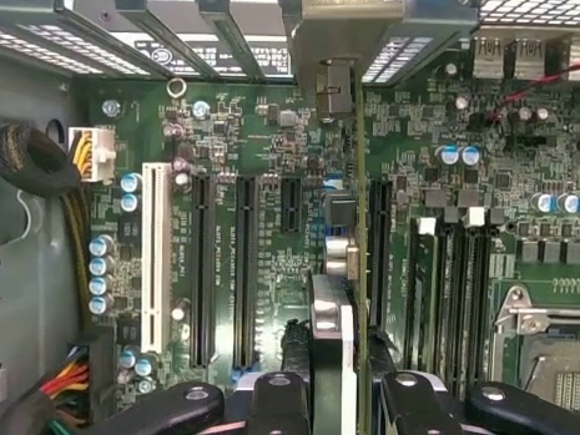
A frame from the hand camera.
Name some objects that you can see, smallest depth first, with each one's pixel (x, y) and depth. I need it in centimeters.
white PCI slot: [156, 177], 21.6 cm
blue silver capacitor: [470, 156], 21.8 cm
blue silver capacitor: [449, 155], 21.8 cm
black PCIe slot: [379, 201], 21.9 cm
black PCIe slot: [291, 187], 22.0 cm
blue silver capacitor: [131, 182], 22.1 cm
blue silver capacitor: [130, 202], 22.1 cm
black PCIe slot: [247, 187], 22.1 cm
blue silver capacitor: [97, 267], 22.2 cm
blue silver capacitor: [101, 246], 22.2 cm
black PCIe slot: [202, 330], 23.0 cm

